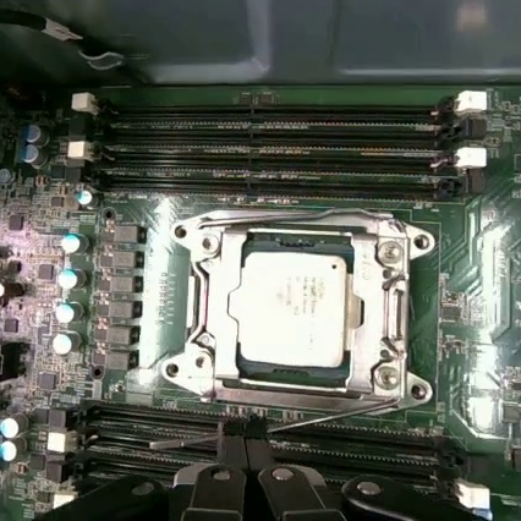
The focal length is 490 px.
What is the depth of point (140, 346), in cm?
19.9
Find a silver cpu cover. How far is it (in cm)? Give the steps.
Location: (369, 254)
Opposite edges: (285, 406), (290, 211)
Size in the image = √((290 − 285)² + (406 − 211)²) = 195 px
True size ≈ 7.5 cm
Distance = focal length × true size ÷ size in the image = 490 × 7.5 ÷ 195 = 18.8 cm
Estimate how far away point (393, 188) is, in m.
0.19
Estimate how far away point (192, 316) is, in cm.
19.2
